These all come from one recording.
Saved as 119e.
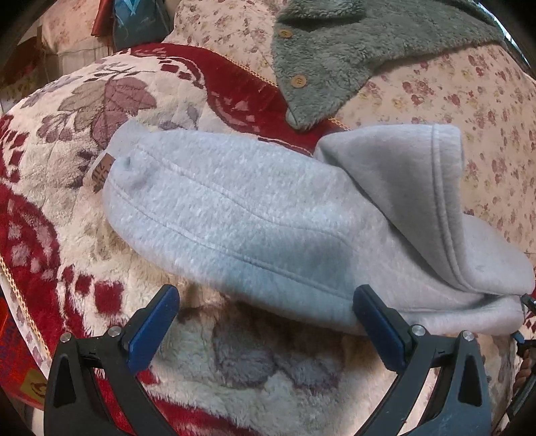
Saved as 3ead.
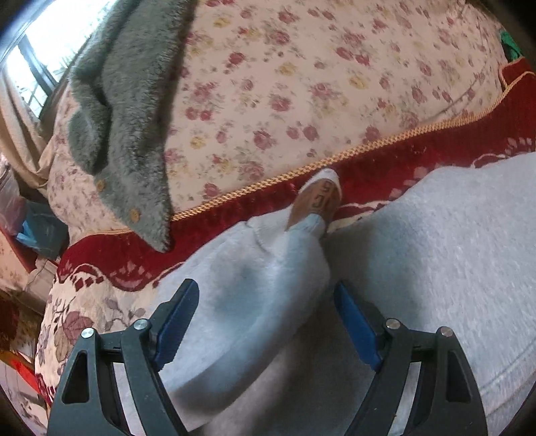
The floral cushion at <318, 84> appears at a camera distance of 23.2 centimeters.
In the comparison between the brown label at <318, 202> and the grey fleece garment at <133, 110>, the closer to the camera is the brown label.
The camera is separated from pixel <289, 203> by 28.6 centimeters.
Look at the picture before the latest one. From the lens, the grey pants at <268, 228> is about 14.9 centimeters away.
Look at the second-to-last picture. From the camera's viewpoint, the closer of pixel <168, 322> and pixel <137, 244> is pixel <168, 322>.
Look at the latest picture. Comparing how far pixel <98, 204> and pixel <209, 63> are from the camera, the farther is pixel <98, 204>.
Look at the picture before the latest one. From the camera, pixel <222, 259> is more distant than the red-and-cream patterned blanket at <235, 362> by 2.5 centimeters.
